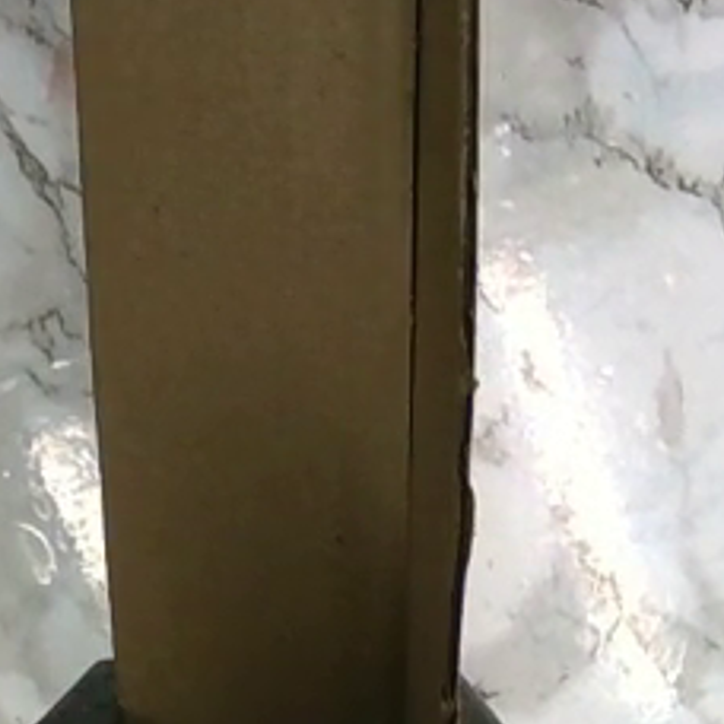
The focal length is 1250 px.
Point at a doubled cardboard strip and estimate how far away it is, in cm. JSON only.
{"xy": [274, 61], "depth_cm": 9.8}
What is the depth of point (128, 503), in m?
0.11
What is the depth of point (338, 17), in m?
0.10
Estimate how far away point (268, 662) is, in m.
0.12
